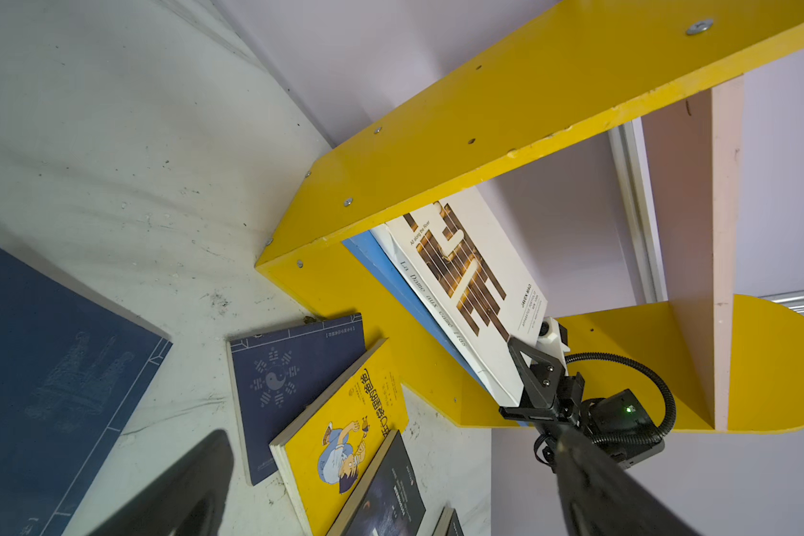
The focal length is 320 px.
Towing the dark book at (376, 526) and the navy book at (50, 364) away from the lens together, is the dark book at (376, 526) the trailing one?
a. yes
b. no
b.
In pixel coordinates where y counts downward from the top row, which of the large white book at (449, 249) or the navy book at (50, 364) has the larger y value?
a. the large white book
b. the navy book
b.
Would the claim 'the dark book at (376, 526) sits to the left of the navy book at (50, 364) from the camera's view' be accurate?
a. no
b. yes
a.
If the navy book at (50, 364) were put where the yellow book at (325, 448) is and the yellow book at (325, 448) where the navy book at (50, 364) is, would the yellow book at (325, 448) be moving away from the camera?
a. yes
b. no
b.
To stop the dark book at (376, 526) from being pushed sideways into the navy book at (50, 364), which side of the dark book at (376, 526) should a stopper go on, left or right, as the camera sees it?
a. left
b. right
a.
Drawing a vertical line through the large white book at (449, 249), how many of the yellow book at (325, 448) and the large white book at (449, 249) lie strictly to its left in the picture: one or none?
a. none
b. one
b.
